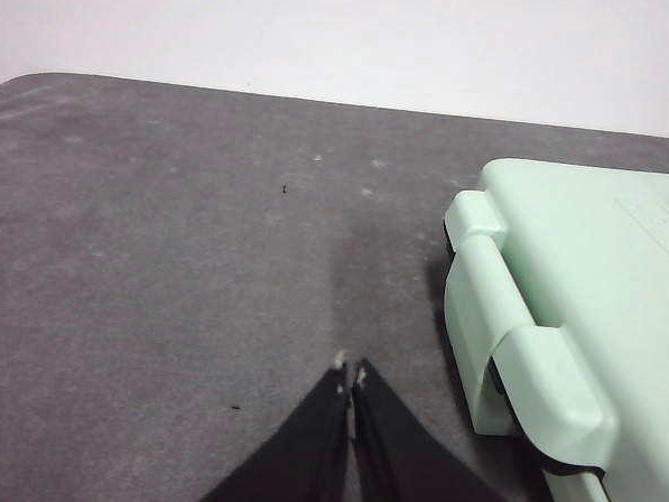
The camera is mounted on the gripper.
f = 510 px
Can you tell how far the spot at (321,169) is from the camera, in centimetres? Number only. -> 50.0
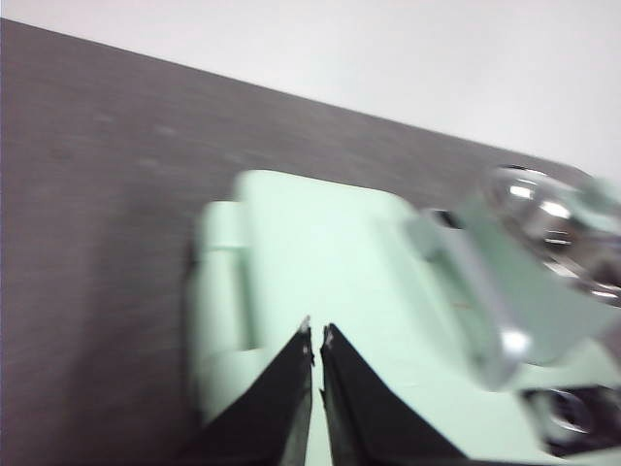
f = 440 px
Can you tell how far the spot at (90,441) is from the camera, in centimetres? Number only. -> 24.8
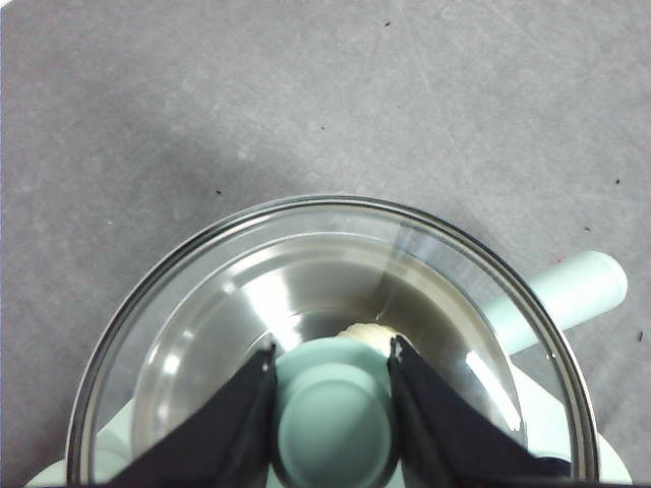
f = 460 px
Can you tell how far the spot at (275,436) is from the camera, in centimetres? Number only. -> 10.2
